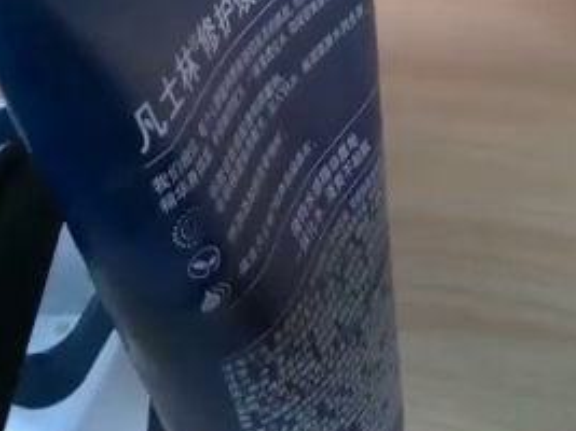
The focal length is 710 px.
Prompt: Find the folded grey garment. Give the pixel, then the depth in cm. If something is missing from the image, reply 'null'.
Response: null

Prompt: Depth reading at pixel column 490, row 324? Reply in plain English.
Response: Close to 25.4 cm.

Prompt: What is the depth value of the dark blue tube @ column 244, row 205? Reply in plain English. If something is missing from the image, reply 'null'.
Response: The depth is 9.6 cm.

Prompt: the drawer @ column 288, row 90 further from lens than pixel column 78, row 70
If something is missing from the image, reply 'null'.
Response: null

